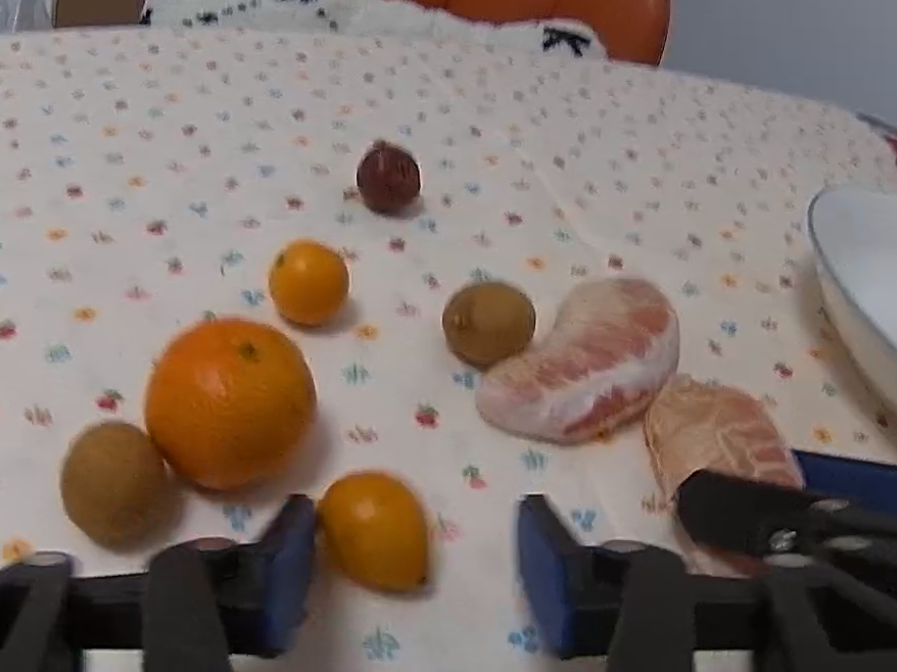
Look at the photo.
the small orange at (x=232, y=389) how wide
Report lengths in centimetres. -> 4.0 centimetres.
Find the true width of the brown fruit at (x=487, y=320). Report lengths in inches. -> 1.1 inches.
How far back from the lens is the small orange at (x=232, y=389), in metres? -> 0.163 metres.
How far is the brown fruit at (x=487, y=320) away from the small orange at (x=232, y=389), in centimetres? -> 8.5 centimetres.
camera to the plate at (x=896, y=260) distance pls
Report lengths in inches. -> 12.5 inches.
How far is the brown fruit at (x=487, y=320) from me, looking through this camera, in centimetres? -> 22.0 centimetres.
